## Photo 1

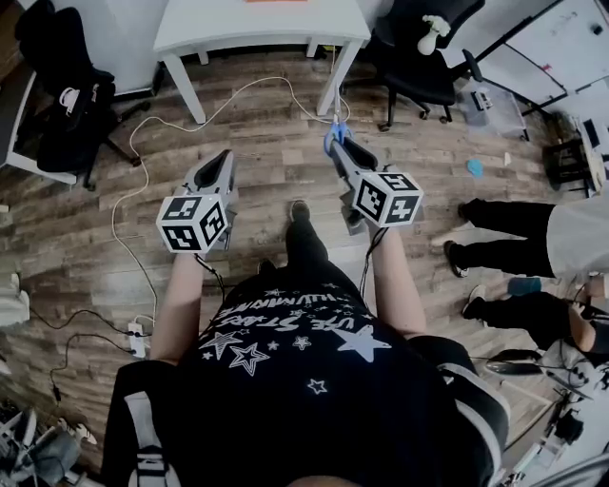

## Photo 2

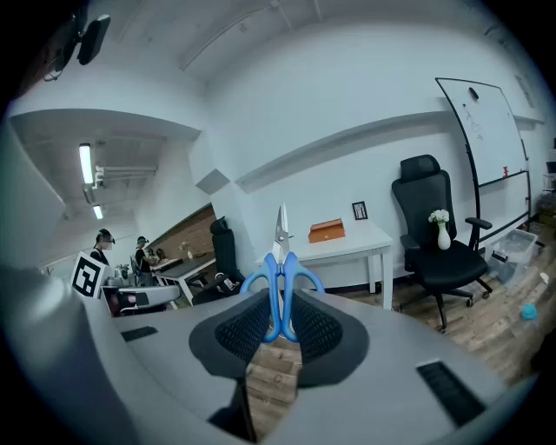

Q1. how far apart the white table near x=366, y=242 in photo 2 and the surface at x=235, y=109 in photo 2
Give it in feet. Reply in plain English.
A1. The actual distance between the white table near x=366, y=242 in photo 2 and the surface at x=235, y=109 in photo 2 is close to 5.9 ft.

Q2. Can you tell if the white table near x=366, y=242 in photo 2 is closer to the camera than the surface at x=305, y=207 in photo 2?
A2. Yes.

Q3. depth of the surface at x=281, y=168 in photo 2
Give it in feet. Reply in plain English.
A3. From where the picture was taken, the surface at x=281, y=168 in photo 2 is about 4.3 ft away.

